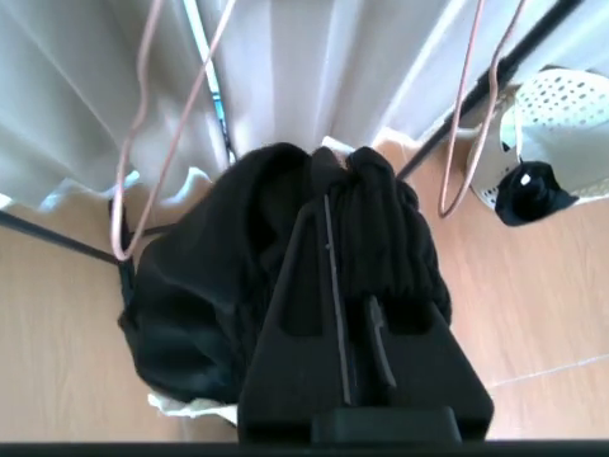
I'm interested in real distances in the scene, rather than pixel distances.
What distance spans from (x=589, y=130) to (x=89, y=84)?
1376 millimetres

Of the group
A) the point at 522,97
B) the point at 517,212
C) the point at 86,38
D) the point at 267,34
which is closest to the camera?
the point at 86,38

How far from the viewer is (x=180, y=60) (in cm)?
68.9

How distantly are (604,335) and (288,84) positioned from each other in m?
1.273

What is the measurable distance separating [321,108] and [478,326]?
84.3 cm

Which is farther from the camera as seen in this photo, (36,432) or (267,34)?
(36,432)

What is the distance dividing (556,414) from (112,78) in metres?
1.490

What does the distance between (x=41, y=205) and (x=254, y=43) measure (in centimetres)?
92.5

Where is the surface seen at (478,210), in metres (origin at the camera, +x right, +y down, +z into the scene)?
(0.580, -0.062, 1.381)

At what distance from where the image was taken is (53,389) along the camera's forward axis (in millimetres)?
1155

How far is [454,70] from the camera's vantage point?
3.266 feet

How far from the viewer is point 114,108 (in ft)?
2.658

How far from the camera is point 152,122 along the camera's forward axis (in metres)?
0.942

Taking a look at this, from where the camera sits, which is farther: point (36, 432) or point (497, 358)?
point (497, 358)

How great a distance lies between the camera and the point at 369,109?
108.1 cm

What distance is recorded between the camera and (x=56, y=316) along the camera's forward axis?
3.943 feet

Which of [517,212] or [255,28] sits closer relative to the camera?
[255,28]

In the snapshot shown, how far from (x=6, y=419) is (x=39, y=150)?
2.437 ft

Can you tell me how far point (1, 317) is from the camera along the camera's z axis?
3.896 ft

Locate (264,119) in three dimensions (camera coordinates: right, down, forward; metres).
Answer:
(-0.100, -0.270, 1.036)

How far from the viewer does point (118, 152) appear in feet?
3.557

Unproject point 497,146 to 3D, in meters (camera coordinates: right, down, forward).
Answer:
(0.535, -0.228, 1.146)

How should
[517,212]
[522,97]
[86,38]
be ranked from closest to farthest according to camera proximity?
[86,38] → [517,212] → [522,97]
